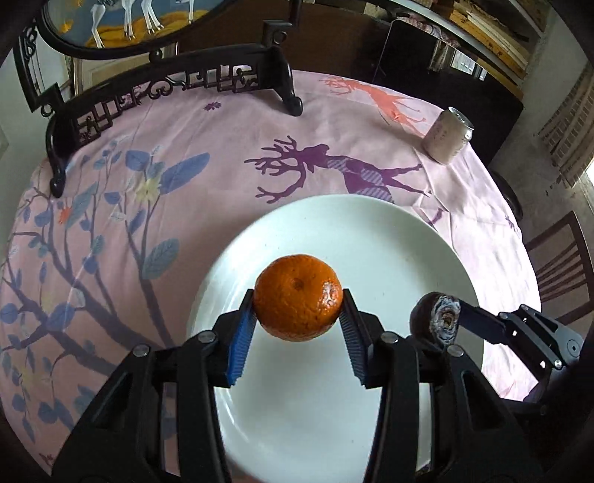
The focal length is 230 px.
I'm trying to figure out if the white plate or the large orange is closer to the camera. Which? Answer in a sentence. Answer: The large orange sits closer.
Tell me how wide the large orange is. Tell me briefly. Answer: 1.6 inches
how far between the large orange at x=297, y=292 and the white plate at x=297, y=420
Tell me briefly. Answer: approx 4.4 inches
